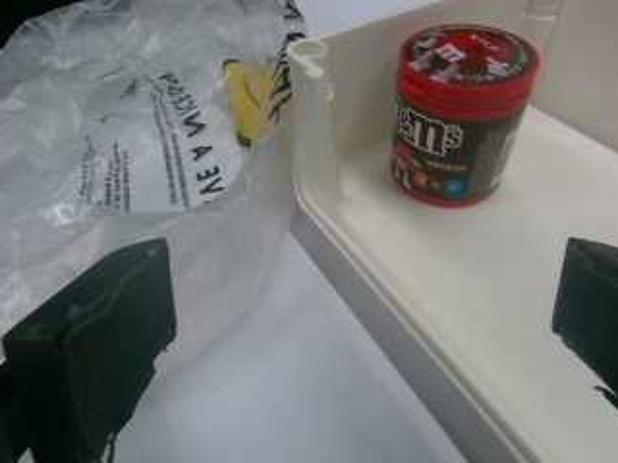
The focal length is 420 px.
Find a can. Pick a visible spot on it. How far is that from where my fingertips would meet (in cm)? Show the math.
Where the fingertips would meet: at (360, 255), depth: about 11.2 cm
Can: at (468, 62), depth: about 18.7 cm
Ahead = object depth - fingertip depth = 18.7 - 11.2 = 7.5 cm
Right of the fingertips: about 5.4 cm
Down from the fingertips: about -8.2 cm
Total distance = sqrt(ahead^2 + right^2 + down^2) = sqrt(7.5^2 + 5.4^2 + (-8.2)^2) = 12.4 cm
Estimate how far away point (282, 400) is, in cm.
16.7
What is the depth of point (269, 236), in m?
0.187
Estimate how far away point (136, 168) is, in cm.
26.0
